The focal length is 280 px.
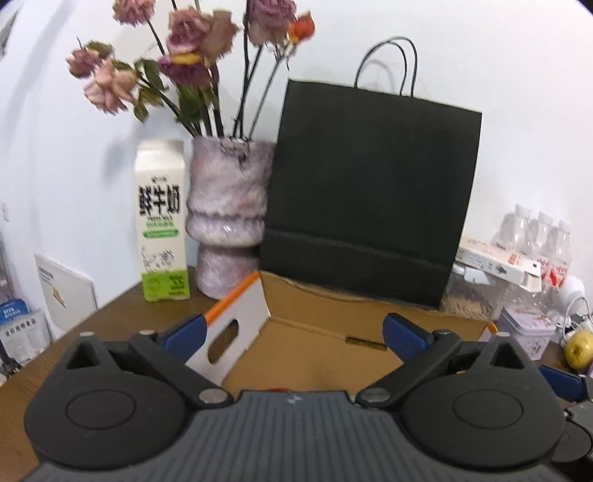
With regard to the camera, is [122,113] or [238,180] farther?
[122,113]

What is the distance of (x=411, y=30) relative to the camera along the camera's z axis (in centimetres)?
32.1

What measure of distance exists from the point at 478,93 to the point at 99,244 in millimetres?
897

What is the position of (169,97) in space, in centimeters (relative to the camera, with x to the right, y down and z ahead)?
(-19.2, -22.8, 34.5)

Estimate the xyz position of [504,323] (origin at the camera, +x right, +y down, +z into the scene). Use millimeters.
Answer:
(334, 121, 336)

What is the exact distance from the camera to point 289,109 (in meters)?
0.31

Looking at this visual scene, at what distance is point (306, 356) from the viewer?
31.8cm

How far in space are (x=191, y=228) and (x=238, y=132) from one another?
146 millimetres

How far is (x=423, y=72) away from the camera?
1.126ft

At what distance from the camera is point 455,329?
30.7 cm

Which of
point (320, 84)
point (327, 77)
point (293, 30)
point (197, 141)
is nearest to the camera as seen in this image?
point (293, 30)

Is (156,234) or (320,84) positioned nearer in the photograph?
(320,84)

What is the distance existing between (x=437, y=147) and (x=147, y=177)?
1.192 ft

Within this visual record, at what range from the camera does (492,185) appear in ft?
1.22

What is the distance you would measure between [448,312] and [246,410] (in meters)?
0.37

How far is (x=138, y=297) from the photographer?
37.8cm

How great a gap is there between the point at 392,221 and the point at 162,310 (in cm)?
33.5

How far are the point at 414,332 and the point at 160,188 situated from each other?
341 millimetres

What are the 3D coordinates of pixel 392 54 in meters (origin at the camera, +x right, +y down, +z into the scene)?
(0.157, -0.311, 0.345)

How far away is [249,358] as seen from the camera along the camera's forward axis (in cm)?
30.0

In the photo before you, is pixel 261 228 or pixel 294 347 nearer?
pixel 294 347

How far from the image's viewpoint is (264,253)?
370 mm

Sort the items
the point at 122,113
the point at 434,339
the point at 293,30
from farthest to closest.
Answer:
the point at 122,113 → the point at 293,30 → the point at 434,339
